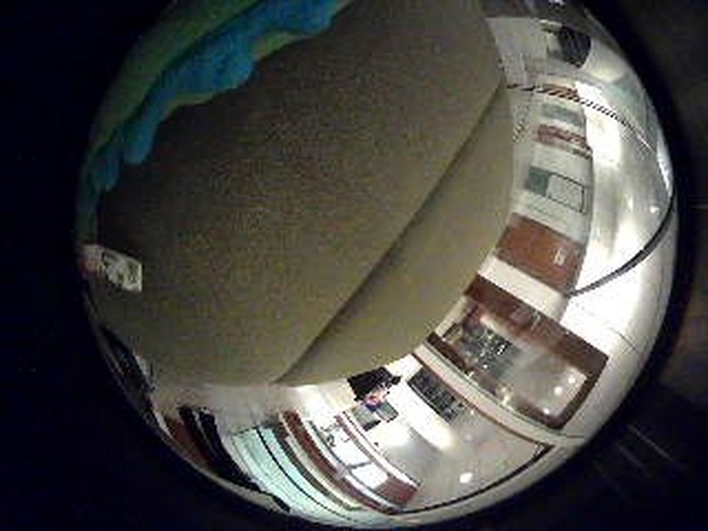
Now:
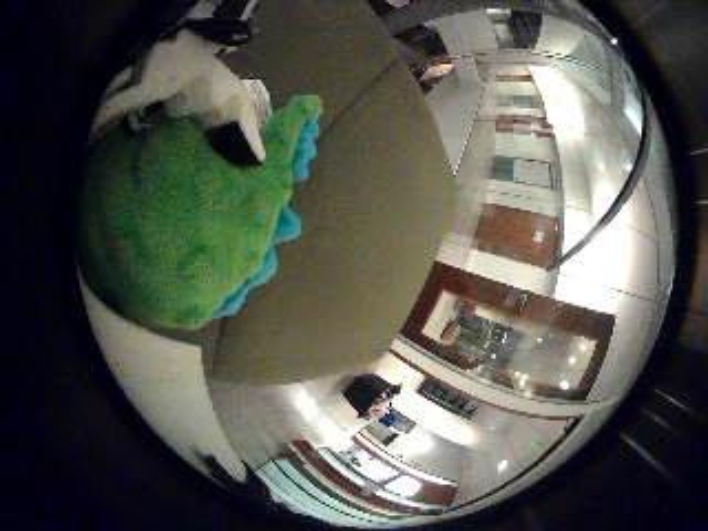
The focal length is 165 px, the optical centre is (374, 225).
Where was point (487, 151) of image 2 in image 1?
[525, 160]
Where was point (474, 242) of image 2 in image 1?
[496, 250]
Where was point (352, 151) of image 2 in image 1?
[465, 177]
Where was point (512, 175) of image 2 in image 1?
[545, 190]
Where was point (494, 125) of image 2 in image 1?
[536, 134]
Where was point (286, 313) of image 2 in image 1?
[372, 323]
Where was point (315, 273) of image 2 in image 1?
[406, 288]
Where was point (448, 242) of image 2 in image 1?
hidden
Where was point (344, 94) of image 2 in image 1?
[471, 115]
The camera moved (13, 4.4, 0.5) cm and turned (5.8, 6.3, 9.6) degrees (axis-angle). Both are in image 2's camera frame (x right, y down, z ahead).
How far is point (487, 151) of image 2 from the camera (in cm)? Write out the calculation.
Match in image 1: (525, 160)
Lens distortion: too large to triangulate
Estimated depth ≈ 257.4 cm
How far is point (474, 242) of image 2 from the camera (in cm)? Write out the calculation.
Match in image 1: (496, 250)
Lens distortion: too large to triangulate
Estimated depth ≈ 210.8 cm
